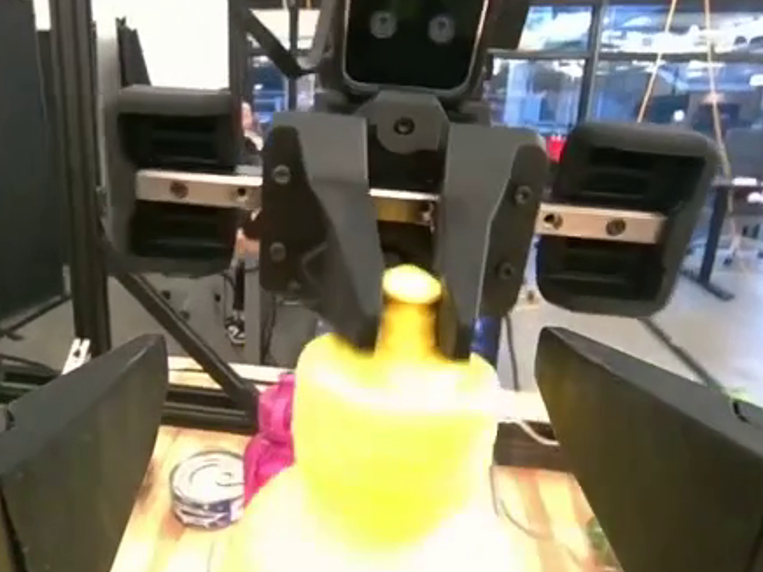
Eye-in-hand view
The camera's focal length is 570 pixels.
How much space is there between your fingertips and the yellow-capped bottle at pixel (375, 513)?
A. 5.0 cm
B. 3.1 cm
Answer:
B.
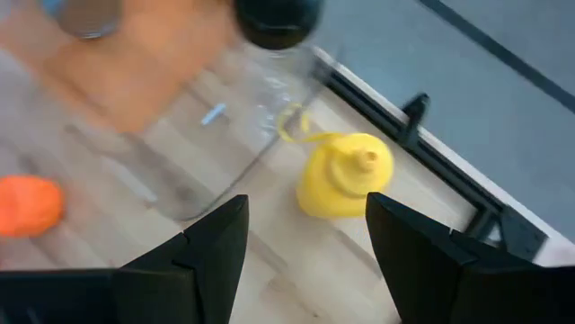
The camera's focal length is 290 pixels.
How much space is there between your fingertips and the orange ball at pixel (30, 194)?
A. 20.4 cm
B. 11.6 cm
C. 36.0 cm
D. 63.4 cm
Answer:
C.
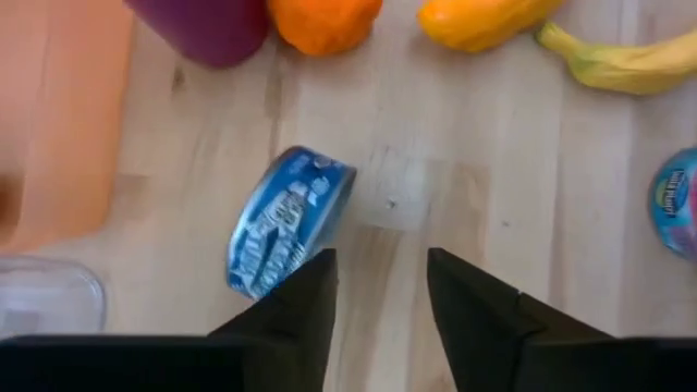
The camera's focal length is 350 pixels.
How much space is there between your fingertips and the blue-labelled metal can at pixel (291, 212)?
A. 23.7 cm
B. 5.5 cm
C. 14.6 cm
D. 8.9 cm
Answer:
B.
